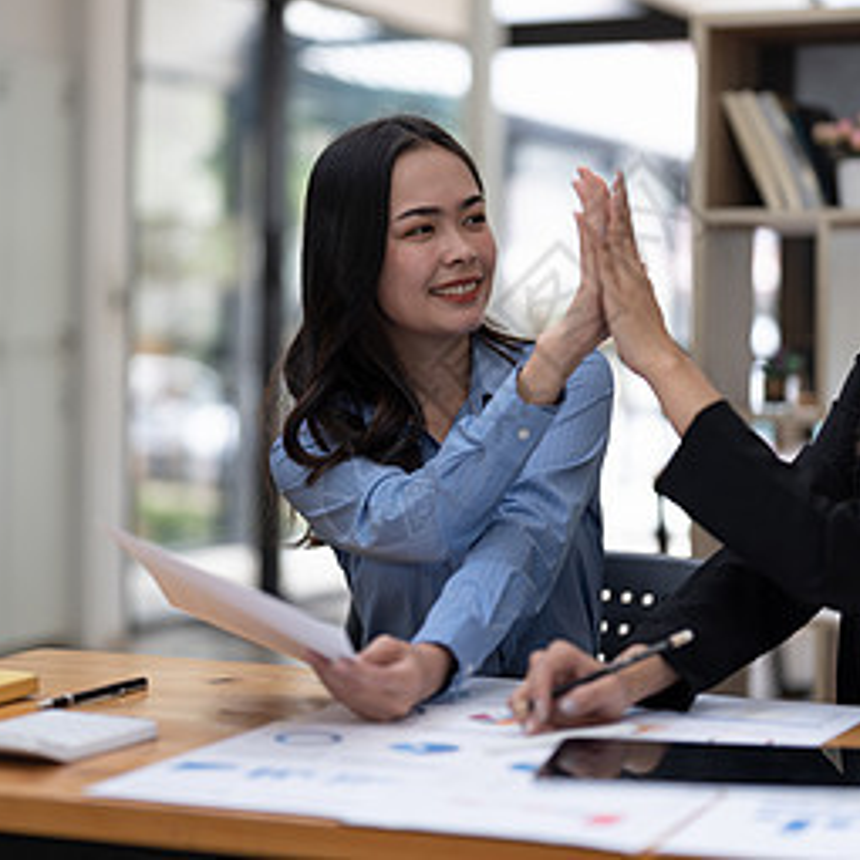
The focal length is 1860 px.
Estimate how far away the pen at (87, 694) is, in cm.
195.3
